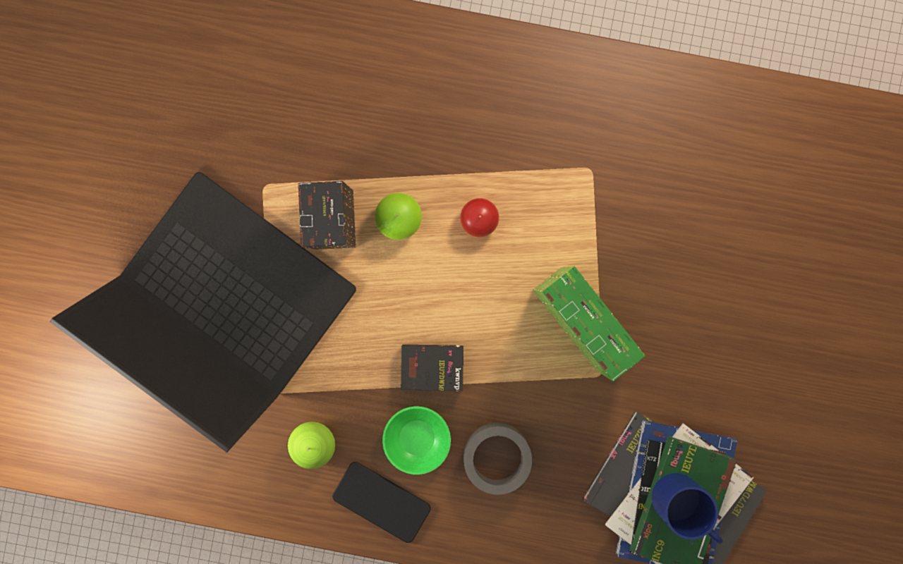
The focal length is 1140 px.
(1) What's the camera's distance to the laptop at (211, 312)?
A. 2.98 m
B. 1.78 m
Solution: B. 1.78 m
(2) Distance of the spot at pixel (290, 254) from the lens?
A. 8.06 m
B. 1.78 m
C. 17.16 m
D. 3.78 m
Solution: B. 1.78 m
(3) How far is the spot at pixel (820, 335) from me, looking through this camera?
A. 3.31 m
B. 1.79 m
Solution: B. 1.79 m
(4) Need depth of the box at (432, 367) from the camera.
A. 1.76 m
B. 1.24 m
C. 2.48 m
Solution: A. 1.76 m
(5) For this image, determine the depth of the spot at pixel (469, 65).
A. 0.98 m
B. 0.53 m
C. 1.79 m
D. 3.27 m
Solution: C. 1.79 m
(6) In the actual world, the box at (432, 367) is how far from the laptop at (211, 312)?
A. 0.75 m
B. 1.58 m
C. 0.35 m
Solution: C. 0.35 m
